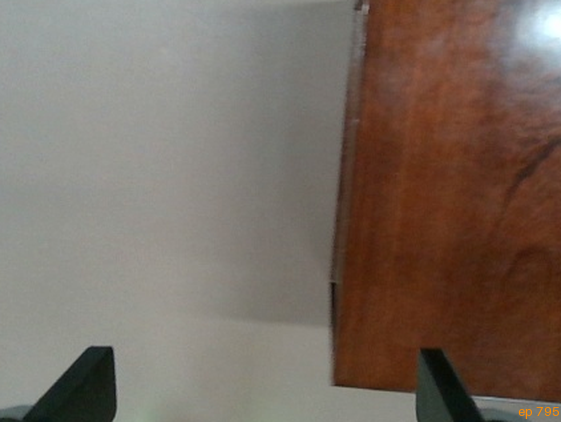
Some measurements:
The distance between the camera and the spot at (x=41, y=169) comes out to 0.65 m.
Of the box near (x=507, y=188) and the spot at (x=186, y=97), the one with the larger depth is the spot at (x=186, y=97).
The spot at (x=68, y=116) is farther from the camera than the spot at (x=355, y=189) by 0.22 m.
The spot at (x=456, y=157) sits 0.39 m from the camera.
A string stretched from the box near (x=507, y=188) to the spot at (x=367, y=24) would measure 0.17 m.
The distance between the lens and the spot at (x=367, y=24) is 0.37 m.
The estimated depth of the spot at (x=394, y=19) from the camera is 0.37 m.
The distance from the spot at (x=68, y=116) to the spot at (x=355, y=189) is 0.40 m.
